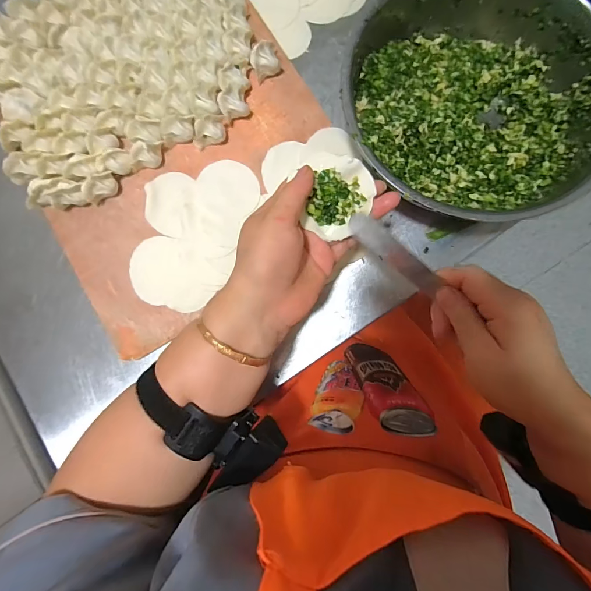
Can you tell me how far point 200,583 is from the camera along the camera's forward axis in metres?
0.175

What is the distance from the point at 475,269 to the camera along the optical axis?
25.7 cm

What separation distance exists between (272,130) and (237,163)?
0.203 ft

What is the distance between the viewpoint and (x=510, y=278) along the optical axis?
3.565ft

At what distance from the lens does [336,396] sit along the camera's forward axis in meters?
0.403

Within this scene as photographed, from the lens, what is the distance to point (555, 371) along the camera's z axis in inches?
9.02

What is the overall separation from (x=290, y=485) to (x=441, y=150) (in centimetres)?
36.7

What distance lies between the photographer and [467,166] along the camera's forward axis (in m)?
0.378

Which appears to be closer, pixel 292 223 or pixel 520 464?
pixel 292 223

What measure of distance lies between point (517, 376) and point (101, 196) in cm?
46.0

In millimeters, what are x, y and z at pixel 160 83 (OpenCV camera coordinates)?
(-162, -258, 403)

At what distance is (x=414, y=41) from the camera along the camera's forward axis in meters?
0.393

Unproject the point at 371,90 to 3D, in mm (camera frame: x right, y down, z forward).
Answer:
(90, -245, 389)

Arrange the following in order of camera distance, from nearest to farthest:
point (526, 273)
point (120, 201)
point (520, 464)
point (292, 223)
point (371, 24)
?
1. point (292, 223)
2. point (520, 464)
3. point (371, 24)
4. point (120, 201)
5. point (526, 273)

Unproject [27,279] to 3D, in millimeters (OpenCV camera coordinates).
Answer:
(-325, -24, 438)

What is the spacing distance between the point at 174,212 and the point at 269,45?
0.232 m

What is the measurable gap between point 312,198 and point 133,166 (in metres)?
0.248

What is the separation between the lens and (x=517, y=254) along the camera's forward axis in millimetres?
1065

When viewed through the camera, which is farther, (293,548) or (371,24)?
(371,24)

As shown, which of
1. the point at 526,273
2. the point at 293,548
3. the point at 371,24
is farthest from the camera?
the point at 526,273

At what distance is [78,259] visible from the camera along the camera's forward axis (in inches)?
16.86

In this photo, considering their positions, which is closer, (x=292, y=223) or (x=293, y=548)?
(x=293, y=548)

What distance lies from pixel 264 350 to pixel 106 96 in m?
0.361
